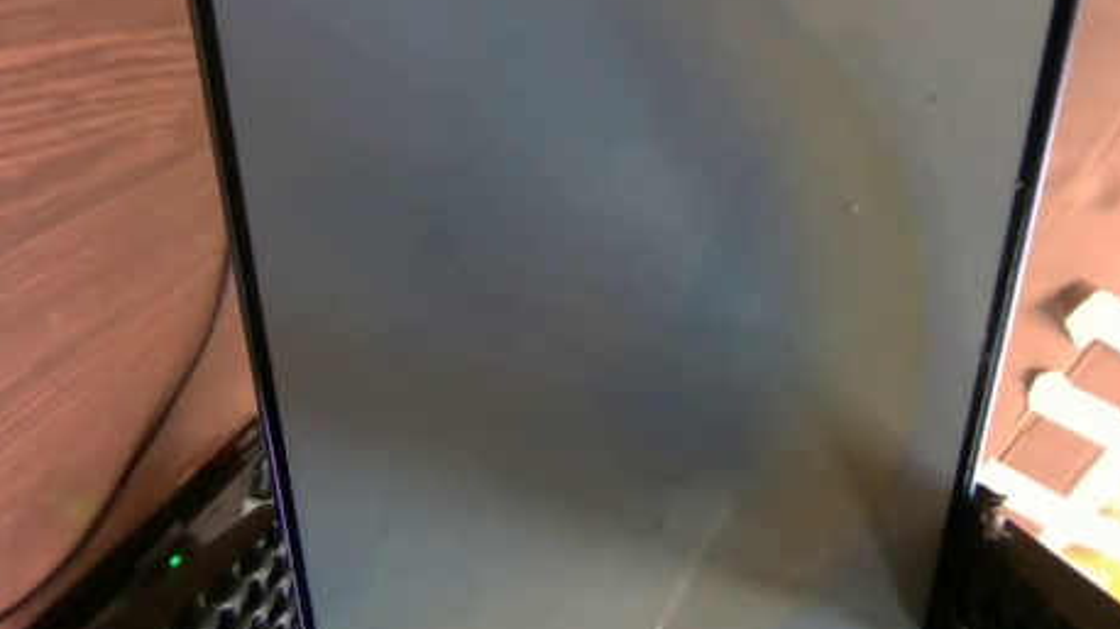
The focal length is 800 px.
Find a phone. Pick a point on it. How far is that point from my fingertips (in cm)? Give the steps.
Where the fingertips would meet: at (578, 547), depth ≈ 9.5 cm
Phone: at (637, 67), depth ≈ 7.0 cm
Forward = object depth - fingertip depth = 7.0 - 9.5 = -2.5 cm
Right of the fingertips ≈ 0.5 cm
Down from the fingertips ≈ -5.1 cm
Straight-line distance = √(forward² + right² + down²) = √((-2.5)² + 0.5² + (-5.1)²) = 5.7 cm
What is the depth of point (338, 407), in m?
0.082
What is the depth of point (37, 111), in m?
0.321
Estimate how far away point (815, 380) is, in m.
0.080
